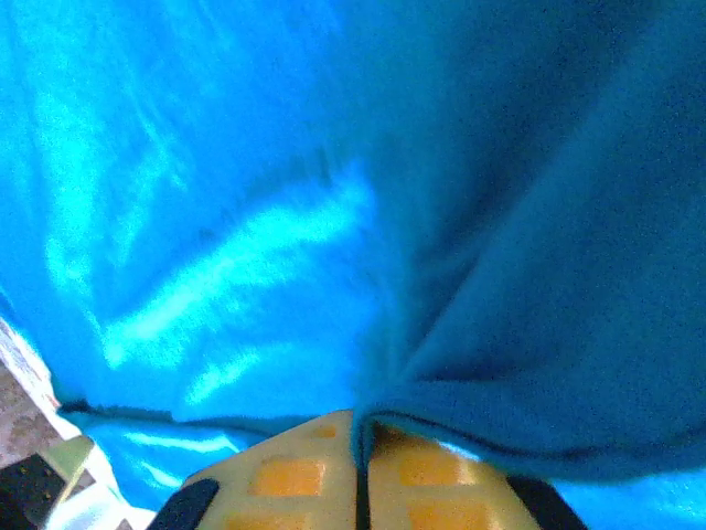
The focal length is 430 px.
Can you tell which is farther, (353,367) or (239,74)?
(353,367)

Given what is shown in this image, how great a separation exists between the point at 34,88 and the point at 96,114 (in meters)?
0.035

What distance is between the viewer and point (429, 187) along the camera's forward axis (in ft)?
0.302

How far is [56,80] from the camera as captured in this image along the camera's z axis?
0.147m

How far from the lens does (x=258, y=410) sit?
0.180 meters

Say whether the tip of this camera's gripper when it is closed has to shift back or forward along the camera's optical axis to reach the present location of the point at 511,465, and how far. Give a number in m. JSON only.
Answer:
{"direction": "back", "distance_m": 0.027}

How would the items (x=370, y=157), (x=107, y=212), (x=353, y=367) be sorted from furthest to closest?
1. (x=107, y=212)
2. (x=353, y=367)
3. (x=370, y=157)

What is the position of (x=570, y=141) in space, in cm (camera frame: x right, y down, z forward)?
(3.7, -2.1, 7.4)

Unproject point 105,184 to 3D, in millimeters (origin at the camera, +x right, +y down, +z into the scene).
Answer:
(-96, -31, 164)

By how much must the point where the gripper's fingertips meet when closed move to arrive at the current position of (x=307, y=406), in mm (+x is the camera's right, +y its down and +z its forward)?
(-19, 17, 66)

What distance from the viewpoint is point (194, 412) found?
21.8 centimetres

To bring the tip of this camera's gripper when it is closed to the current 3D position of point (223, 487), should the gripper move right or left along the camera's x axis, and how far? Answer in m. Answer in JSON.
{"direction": "left", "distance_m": 0.020}

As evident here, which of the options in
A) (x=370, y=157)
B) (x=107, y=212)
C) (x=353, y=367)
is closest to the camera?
(x=370, y=157)

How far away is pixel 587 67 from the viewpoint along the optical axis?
6.8cm

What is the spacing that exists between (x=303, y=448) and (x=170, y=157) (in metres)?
0.101

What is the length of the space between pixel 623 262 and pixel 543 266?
14 millimetres

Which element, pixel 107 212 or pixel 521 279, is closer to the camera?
pixel 521 279

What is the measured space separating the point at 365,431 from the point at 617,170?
62 millimetres

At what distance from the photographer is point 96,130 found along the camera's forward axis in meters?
0.150

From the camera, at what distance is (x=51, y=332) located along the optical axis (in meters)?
0.301

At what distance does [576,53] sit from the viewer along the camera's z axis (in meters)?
0.068

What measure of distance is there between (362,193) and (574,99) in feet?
0.156

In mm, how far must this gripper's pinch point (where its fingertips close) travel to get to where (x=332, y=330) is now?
42

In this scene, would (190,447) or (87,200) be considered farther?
(190,447)

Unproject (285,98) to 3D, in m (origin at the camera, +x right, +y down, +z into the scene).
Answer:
(-0.016, -0.038, 0.099)

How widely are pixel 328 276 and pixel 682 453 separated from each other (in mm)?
87

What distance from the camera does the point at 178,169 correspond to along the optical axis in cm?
13.4
